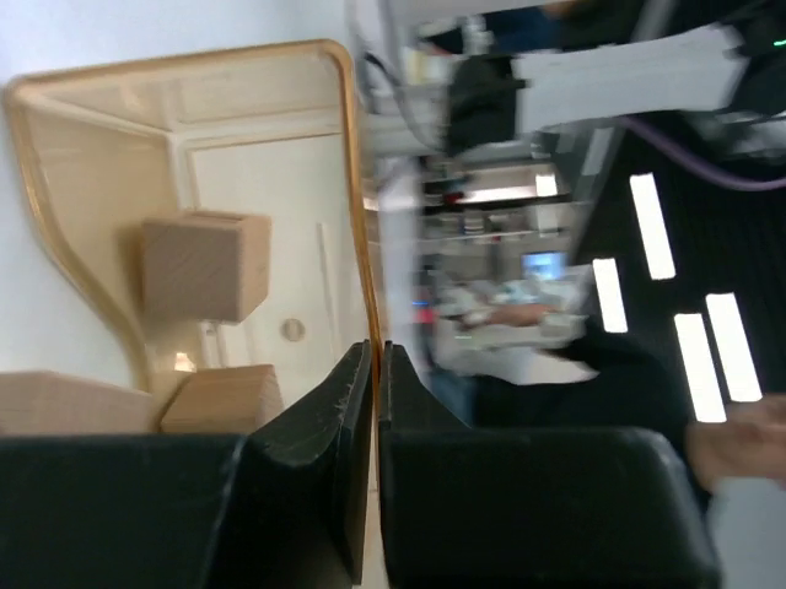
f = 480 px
- the tan cube at 205,258 to the plain wood block at 225,399 dist (millimetres): 48
- width of the tan cube at 205,258 (millimetres): 39
- the tan cube at 205,258 depth (millimetres): 153
- the plain wood block at 225,399 distance from viewpoint (millimetres): 163
